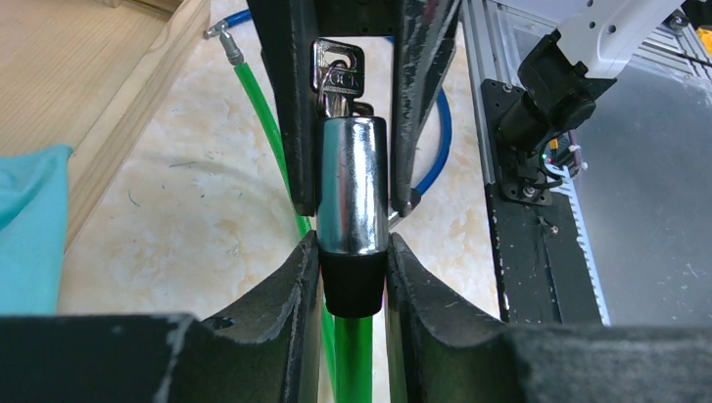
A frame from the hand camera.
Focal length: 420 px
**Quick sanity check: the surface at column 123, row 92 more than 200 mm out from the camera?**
yes

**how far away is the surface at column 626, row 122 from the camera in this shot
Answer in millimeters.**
665 mm

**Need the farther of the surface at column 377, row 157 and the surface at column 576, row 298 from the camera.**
the surface at column 576, row 298

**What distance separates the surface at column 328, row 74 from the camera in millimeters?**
122 mm

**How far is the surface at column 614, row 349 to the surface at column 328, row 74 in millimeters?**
106 mm

